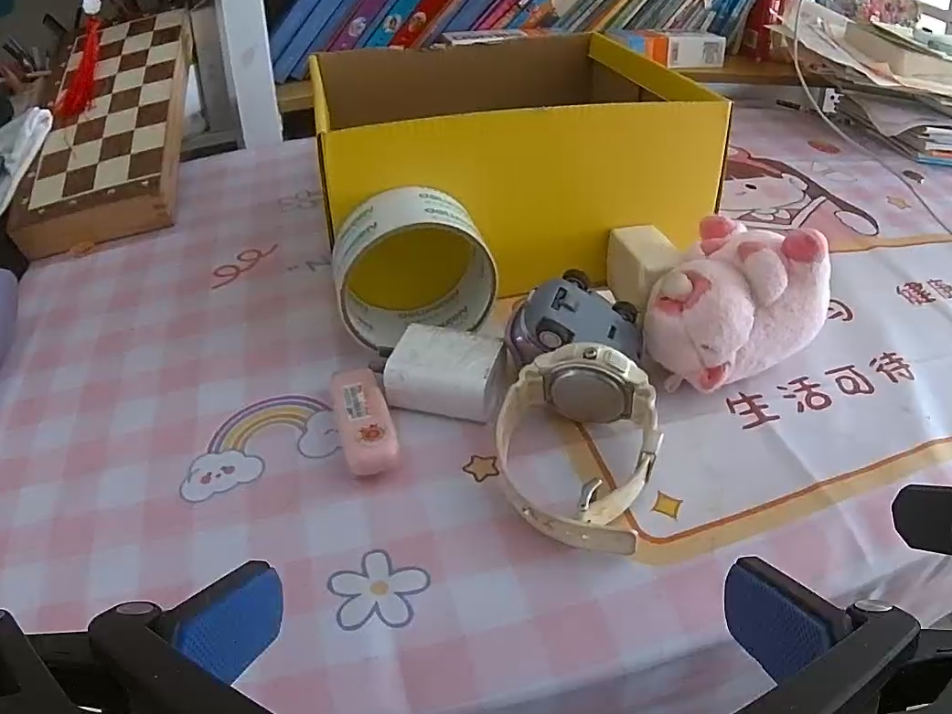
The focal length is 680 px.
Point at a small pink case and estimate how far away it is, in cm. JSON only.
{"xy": [368, 421], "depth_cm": 30.0}
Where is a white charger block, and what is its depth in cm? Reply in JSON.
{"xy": [441, 371], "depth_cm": 31.7}
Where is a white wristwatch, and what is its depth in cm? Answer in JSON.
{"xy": [588, 391], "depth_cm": 30.4}
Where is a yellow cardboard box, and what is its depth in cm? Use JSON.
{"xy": [532, 172], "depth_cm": 35.7}
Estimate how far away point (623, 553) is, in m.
0.27
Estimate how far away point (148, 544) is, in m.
0.27
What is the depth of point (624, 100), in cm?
48.2
